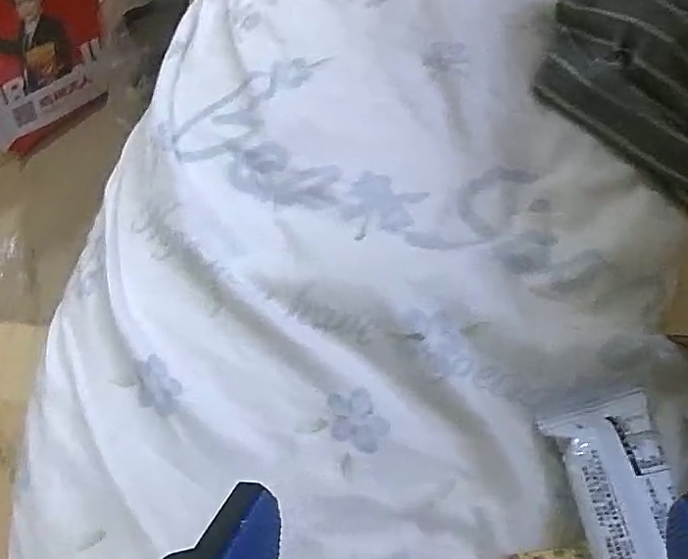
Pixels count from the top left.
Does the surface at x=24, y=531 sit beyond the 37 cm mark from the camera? Nope
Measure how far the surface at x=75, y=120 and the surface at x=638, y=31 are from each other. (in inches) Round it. 33 in
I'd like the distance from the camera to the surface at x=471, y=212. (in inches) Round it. 9 in
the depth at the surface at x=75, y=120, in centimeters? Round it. 84 cm
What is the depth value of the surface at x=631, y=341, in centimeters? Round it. 20 cm
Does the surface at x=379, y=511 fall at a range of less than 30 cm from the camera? Yep
